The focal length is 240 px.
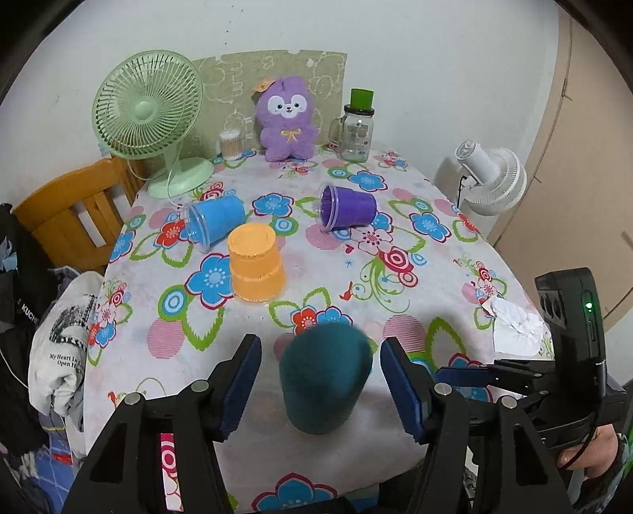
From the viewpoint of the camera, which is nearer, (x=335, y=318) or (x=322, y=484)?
(x=322, y=484)

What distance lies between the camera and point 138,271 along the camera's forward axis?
1.021ft

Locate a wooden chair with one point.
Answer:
[67,214]

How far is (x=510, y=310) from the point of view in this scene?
0.957ft

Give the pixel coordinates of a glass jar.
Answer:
[358,129]

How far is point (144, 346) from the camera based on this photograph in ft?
0.781

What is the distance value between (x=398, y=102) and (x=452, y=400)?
791mm

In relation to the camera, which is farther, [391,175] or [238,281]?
[391,175]

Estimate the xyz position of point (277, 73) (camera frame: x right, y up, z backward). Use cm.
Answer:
(-10.2, 50.1, -43.8)

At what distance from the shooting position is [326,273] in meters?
0.327

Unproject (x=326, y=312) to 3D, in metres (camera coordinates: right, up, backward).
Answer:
(0.010, -0.044, -0.289)

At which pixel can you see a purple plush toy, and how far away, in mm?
[287, 117], 465 mm

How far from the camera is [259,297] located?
27.9 centimetres

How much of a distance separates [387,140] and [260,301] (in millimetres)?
676

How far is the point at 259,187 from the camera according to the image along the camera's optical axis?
460mm

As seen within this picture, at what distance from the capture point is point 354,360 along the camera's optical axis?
0.448ft

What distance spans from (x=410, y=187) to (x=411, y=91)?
377 millimetres

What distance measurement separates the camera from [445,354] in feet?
0.843

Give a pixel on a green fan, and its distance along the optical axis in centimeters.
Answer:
[148, 115], 26.4 centimeters

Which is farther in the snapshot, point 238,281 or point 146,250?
point 146,250

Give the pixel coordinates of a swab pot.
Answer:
(230,144)

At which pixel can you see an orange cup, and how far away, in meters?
(255, 263), 0.243 meters

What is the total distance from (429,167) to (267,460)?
0.979 m
